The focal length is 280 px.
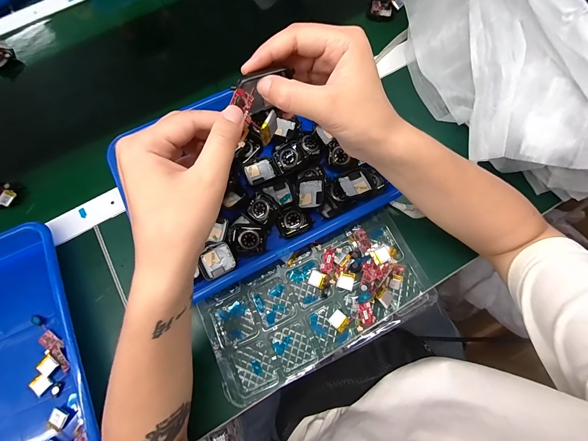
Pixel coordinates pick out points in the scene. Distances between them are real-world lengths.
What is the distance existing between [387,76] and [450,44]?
96mm

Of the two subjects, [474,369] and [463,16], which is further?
[463,16]

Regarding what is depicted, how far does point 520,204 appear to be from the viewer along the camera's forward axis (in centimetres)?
27.5

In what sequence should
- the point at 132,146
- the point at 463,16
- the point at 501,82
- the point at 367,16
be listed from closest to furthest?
1. the point at 132,146
2. the point at 501,82
3. the point at 463,16
4. the point at 367,16

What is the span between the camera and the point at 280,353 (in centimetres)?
33.0

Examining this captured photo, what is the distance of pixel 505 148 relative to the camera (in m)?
0.33

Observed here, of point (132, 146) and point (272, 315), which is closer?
point (132, 146)

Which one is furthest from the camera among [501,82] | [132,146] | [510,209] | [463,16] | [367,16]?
[367,16]

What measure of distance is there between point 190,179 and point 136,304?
0.09 meters

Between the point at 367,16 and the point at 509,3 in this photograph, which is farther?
the point at 367,16

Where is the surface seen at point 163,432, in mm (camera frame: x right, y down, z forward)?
(-108, 176, 235)

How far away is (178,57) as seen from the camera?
37.40 inches

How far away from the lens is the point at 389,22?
47.9cm

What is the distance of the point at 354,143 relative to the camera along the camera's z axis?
0.683ft

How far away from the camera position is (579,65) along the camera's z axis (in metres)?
0.27

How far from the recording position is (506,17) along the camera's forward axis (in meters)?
0.32

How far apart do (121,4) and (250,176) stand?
722 mm

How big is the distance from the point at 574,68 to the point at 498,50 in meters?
0.07

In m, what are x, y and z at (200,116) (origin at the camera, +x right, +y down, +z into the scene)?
(-0.061, -0.068, 0.184)

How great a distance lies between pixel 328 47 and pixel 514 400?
1.021 ft

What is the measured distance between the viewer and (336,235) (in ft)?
1.19

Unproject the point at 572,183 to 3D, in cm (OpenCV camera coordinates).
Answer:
(33.3, -4.4, 33.9)

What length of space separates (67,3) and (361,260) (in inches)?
27.12
